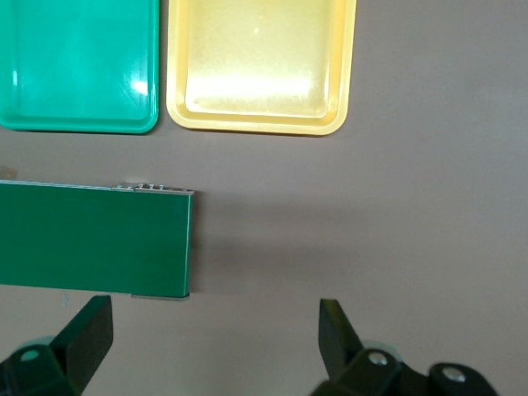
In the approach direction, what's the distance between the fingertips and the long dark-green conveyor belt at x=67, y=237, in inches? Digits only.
13.0
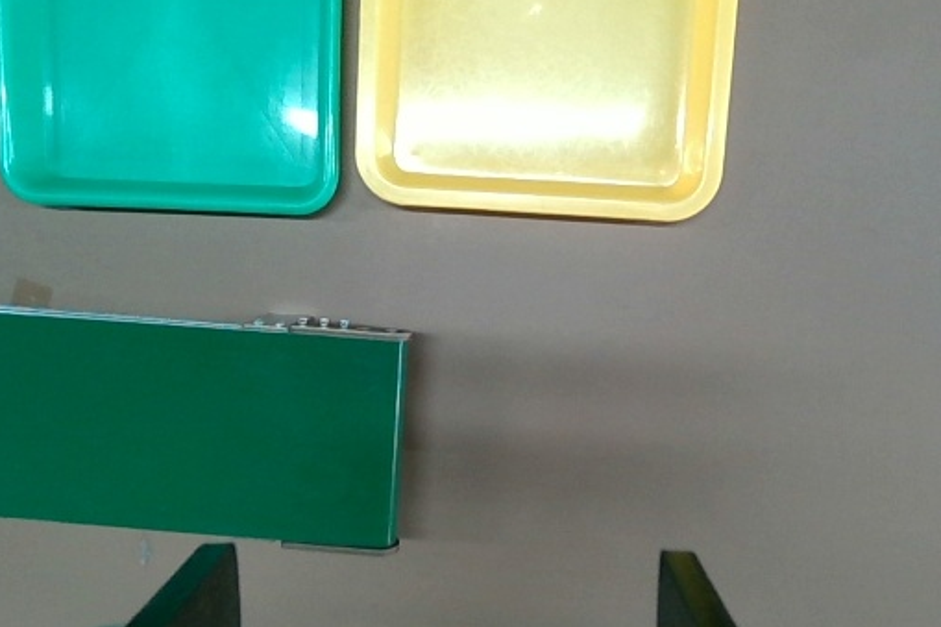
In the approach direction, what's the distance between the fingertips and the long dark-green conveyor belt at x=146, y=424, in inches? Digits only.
13.0
